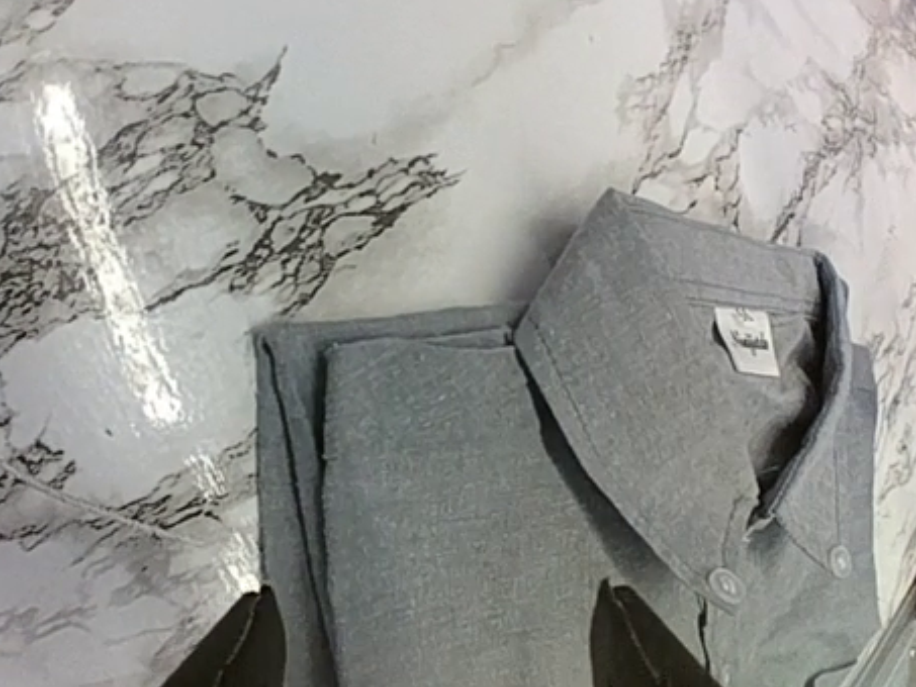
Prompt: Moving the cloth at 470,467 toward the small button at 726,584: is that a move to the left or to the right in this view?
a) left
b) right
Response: b

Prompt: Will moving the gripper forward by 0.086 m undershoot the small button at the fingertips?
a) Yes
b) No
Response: b

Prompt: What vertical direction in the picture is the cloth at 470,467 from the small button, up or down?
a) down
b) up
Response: b

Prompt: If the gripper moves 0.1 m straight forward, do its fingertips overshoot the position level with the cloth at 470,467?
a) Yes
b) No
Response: a

